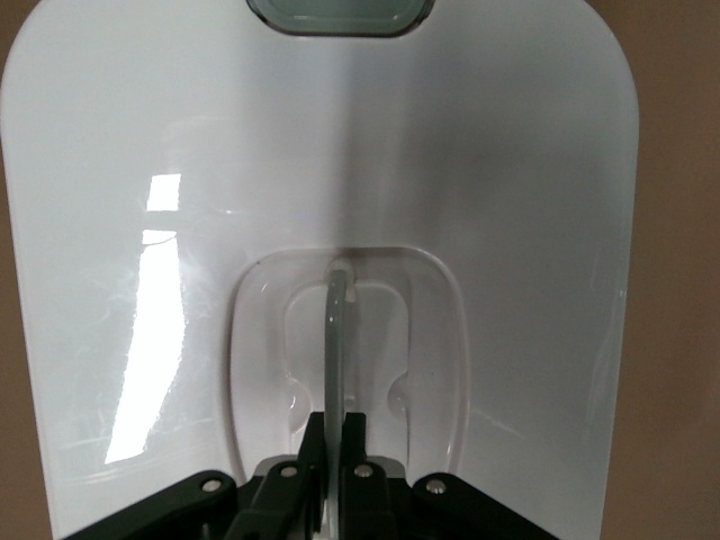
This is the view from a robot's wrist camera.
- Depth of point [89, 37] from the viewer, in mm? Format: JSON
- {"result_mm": 149}
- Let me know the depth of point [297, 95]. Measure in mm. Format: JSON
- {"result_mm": 157}
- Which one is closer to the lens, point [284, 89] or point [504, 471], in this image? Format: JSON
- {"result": "point [284, 89]"}
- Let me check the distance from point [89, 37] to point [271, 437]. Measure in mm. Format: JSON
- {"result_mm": 161}
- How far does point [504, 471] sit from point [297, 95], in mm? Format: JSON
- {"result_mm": 177}
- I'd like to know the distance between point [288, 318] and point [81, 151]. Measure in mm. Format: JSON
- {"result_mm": 95}
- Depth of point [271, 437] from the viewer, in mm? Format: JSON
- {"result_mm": 176}
